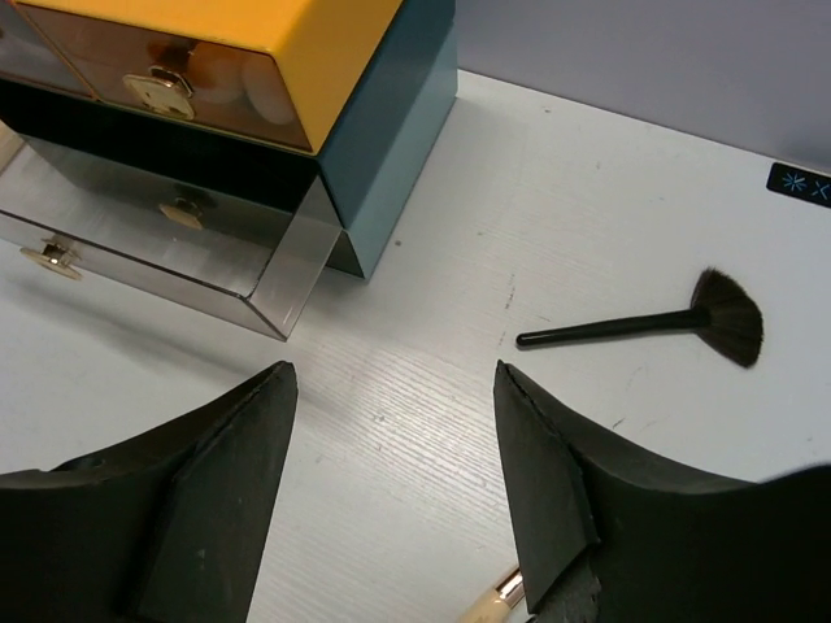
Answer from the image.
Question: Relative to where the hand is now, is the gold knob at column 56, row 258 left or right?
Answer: left

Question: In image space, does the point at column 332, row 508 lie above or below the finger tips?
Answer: below

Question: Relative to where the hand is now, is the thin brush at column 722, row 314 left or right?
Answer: right

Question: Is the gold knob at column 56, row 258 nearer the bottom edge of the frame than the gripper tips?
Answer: no

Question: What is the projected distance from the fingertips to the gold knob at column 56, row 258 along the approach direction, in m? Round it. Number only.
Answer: 0.16

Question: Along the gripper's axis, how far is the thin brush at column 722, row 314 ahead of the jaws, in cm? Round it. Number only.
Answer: 17

